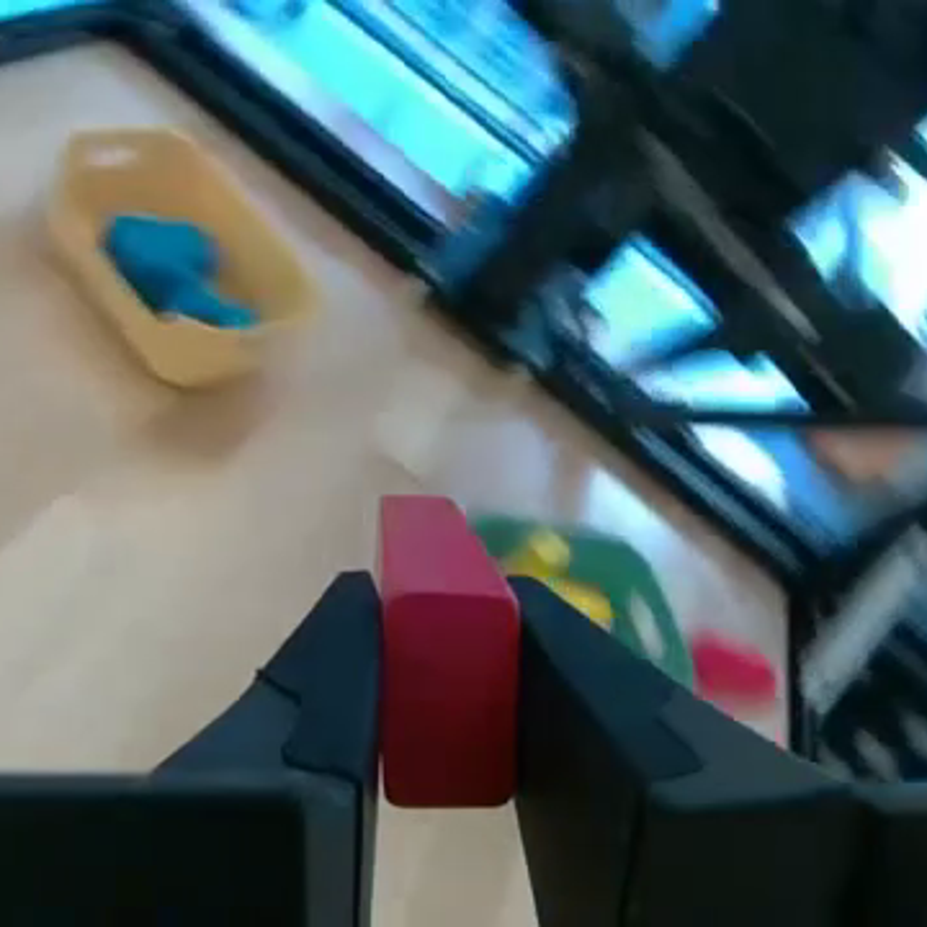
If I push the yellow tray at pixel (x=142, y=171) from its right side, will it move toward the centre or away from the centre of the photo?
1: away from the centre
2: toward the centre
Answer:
1
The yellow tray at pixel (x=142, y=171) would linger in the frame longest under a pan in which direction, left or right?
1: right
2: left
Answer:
2
